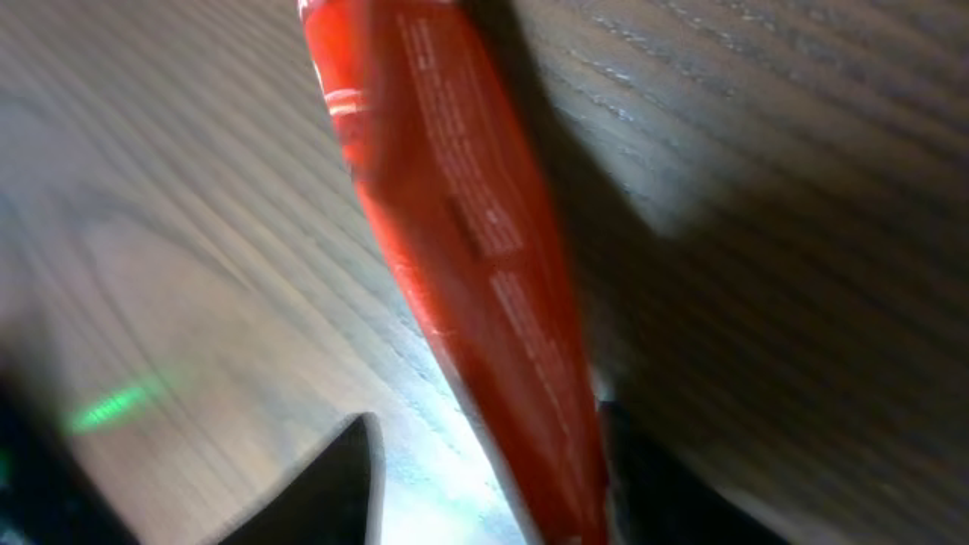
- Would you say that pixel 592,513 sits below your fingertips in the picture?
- Yes.
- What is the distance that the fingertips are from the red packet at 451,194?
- 5.1 cm.
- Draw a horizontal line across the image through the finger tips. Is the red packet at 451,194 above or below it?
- Above.
